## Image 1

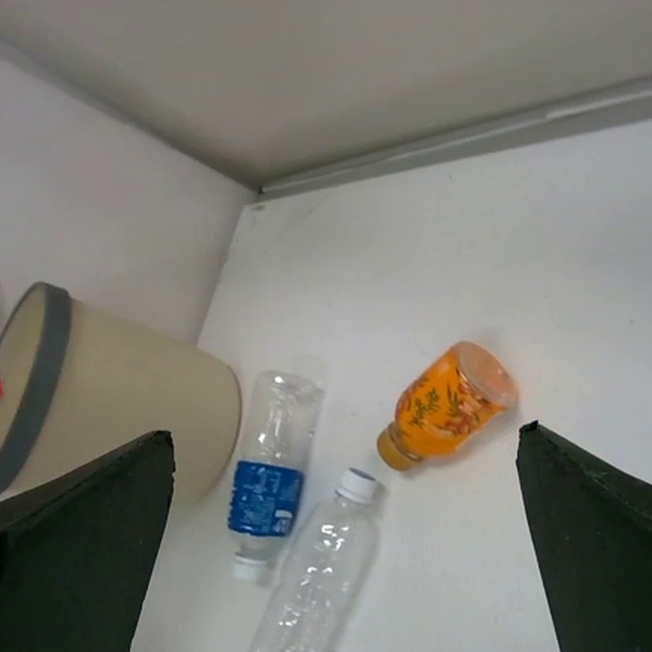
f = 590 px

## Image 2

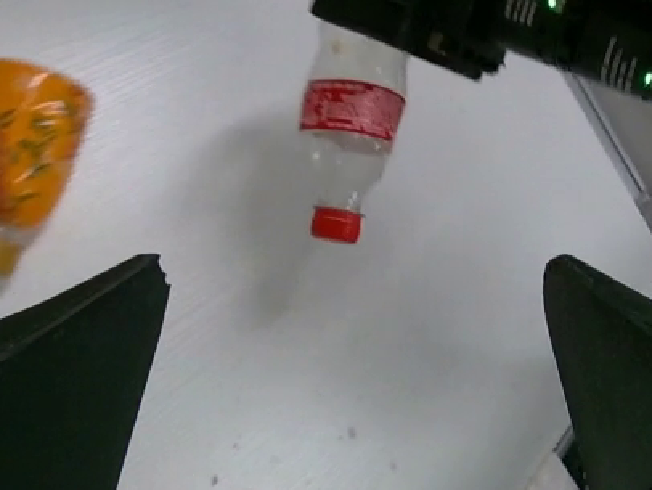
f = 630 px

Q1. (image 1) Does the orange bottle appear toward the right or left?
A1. Right

